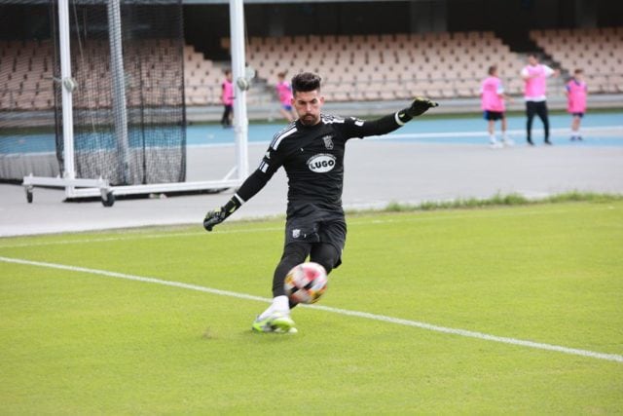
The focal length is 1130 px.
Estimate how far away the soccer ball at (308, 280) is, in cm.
774.2
